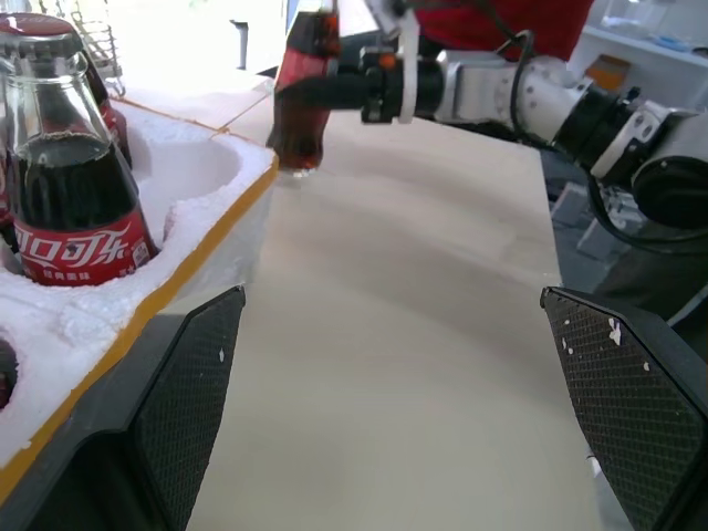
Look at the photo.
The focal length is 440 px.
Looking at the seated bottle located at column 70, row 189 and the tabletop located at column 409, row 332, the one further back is the tabletop.
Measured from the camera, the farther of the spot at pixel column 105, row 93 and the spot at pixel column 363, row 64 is the spot at pixel column 363, row 64.
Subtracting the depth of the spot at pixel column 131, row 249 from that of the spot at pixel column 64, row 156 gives -1.0 inches.
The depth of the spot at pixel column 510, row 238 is 17.4 inches.
